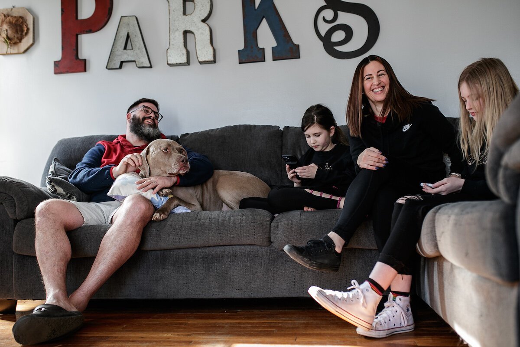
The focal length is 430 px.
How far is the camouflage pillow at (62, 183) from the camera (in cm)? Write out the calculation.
Endpoints: (48, 169), (88, 200)
True size ≈ 27.4 cm
Apparent size = √((88 - 48)² + (200 - 169)²) = 51 px
Depth = focal length · true size / apparent size = 430 · 27.4 / 51 = 231.0 cm
